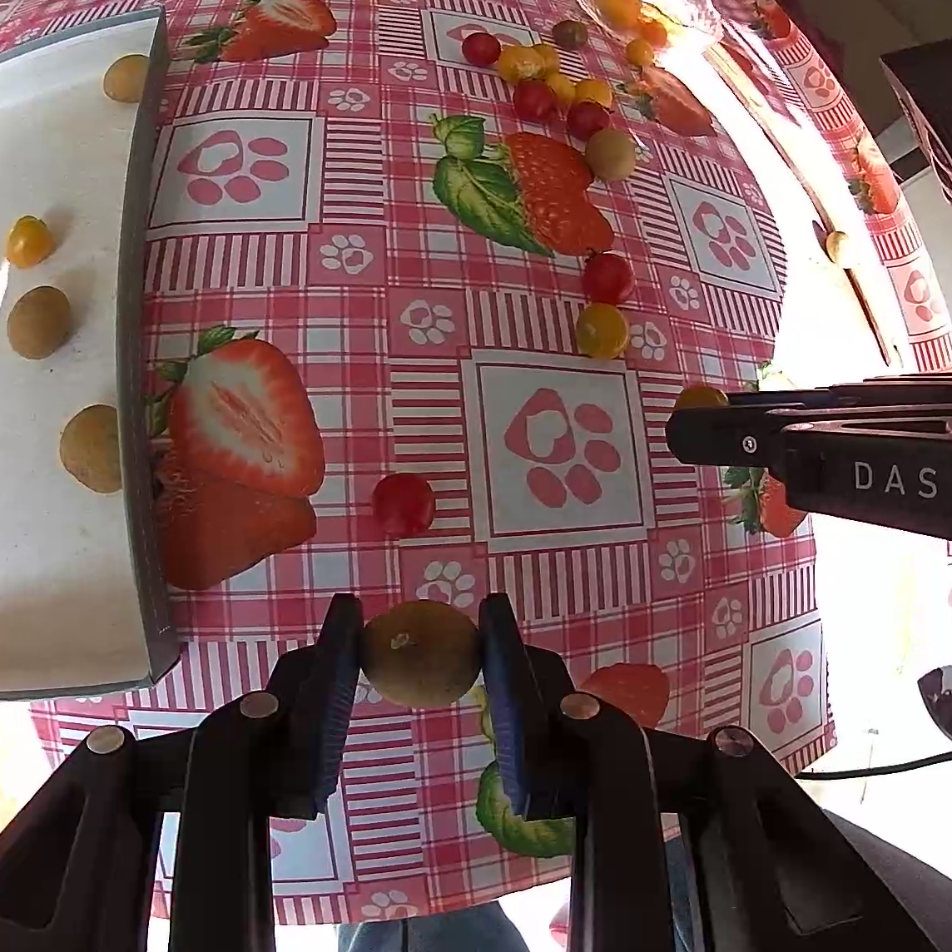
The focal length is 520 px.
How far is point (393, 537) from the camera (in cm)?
16.7
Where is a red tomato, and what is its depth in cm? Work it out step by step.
Position in the image: (404, 504)
Opposite edges: (371, 505), (435, 505)
Span in pixels = 435 − 371 = 64 px
Real span ≈ 2.0 cm
Depth = focal length × real span ÷ span in pixels = 520 × 2.0 ÷ 64 = 16.2 cm
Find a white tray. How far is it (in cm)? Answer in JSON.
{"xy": [130, 309], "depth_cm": 13.8}
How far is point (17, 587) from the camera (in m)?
0.13
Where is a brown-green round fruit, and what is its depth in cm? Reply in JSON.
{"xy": [421, 654], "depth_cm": 10.4}
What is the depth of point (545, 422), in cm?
18.5
